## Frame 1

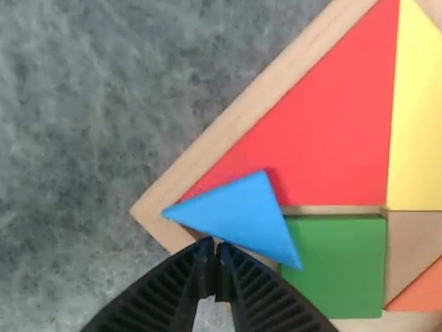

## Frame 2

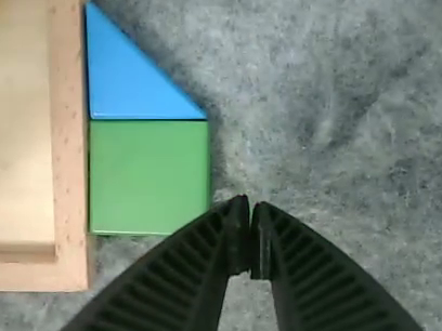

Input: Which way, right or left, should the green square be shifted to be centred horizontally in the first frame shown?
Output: left
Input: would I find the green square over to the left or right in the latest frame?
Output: left
